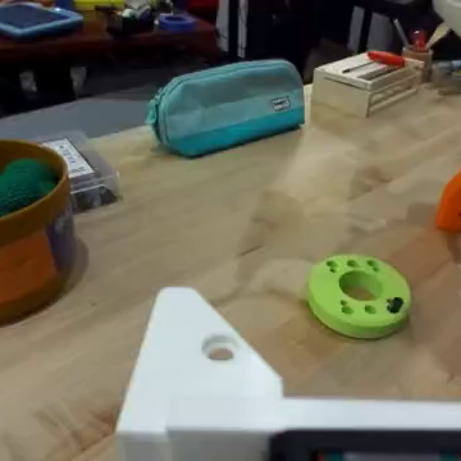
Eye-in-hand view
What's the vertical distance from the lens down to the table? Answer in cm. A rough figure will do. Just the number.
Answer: 28
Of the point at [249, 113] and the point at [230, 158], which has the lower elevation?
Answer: point at [230, 158]
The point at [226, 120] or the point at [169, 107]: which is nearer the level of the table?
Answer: point at [226, 120]
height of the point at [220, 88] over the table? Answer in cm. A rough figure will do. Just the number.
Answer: 8
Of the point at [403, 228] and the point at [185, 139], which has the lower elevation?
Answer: point at [403, 228]
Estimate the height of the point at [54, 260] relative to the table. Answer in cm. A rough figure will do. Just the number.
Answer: 4
